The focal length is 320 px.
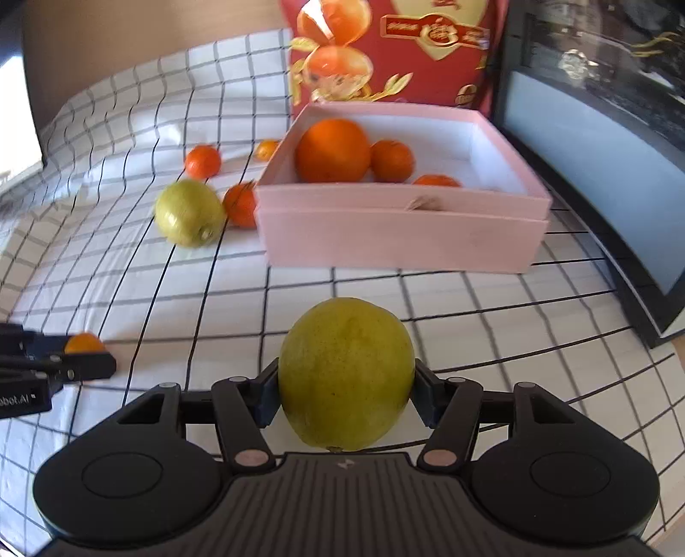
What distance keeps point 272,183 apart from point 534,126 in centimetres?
30.4

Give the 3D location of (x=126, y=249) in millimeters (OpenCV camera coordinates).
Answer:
(-224, -39, 269)

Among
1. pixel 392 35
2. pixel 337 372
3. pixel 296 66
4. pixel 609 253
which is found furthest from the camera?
pixel 296 66

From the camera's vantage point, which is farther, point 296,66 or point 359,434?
point 296,66

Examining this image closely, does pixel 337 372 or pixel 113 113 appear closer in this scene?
pixel 337 372

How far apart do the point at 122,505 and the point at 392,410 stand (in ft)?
0.29

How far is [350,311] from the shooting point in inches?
4.22

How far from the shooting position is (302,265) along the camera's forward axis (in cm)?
23.5

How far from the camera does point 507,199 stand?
18.2cm

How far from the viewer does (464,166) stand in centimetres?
34.1

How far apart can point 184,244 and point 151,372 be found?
10.8 centimetres

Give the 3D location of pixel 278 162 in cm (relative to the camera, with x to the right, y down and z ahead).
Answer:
(-5.2, -9.7, 22.9)

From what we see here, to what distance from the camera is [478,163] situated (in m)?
0.32

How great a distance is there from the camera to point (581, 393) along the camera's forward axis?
6.09 inches

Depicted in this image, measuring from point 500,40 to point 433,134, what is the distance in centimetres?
17.7

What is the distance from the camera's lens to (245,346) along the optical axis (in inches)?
7.60

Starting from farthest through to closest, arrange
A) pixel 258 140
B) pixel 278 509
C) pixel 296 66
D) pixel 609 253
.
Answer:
1. pixel 258 140
2. pixel 296 66
3. pixel 609 253
4. pixel 278 509

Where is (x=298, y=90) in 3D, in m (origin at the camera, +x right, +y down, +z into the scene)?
(-0.061, -0.255, 0.353)

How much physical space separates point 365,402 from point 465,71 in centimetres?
35.9

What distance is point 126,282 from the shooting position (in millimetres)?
236

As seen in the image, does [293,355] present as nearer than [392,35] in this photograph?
Yes

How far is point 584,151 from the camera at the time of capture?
0.715ft

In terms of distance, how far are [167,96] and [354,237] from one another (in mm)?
409
